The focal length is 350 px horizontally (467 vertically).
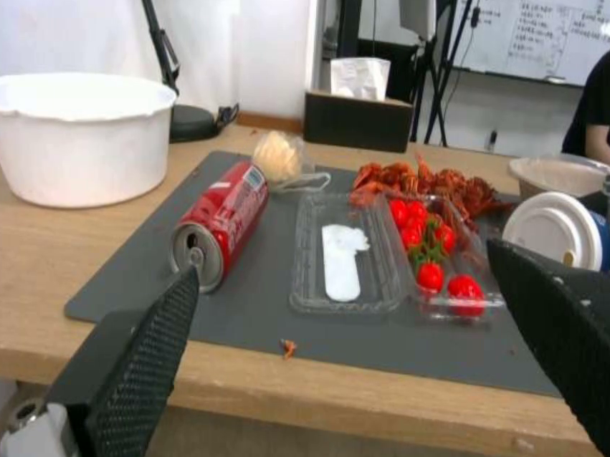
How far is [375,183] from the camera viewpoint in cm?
53.7

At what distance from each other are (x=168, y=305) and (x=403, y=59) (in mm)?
2676

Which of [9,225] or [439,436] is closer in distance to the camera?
[439,436]

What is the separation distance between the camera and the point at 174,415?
1133 millimetres

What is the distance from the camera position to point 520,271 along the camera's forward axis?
10.3cm

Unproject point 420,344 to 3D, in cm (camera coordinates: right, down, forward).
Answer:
(10.5, 8.0, 32.1)

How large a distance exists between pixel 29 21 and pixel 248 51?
0.513 meters

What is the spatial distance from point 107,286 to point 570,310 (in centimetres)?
36.3

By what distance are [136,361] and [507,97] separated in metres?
3.274

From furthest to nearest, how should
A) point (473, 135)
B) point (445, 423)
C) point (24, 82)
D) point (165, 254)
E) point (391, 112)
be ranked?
point (473, 135)
point (391, 112)
point (24, 82)
point (165, 254)
point (445, 423)

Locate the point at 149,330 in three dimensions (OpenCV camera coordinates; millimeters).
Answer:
(-39, 19, 89)

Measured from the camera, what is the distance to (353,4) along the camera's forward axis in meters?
0.912

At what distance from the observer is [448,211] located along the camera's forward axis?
1.550ft

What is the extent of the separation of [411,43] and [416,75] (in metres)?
0.415

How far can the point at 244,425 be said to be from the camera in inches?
44.71

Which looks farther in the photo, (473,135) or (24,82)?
(473,135)

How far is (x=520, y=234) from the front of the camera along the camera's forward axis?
1.192 feet

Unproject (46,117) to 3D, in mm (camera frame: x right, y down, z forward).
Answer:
(-279, -90, 384)

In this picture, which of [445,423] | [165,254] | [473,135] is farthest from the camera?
[473,135]

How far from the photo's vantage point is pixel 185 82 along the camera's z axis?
2.802ft

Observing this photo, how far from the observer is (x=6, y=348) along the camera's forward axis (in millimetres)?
278

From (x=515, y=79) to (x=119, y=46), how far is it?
8.611 feet

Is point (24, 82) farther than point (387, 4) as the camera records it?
No
